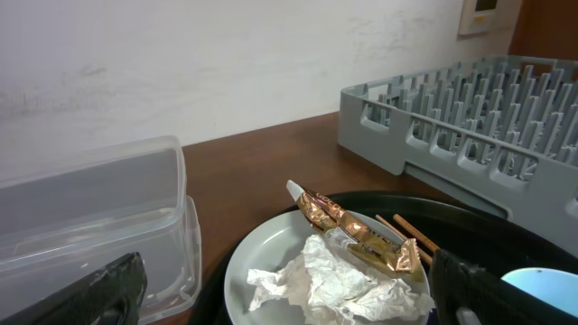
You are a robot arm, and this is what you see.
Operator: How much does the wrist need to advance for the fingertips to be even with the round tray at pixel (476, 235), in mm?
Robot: about 191mm
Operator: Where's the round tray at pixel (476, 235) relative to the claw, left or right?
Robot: right
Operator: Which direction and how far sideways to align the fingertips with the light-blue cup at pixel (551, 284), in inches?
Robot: 6.7in right
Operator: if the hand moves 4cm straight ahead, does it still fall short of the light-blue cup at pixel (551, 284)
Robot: yes
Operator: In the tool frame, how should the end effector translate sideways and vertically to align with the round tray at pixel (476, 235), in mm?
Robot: 213mm right; 147mm down
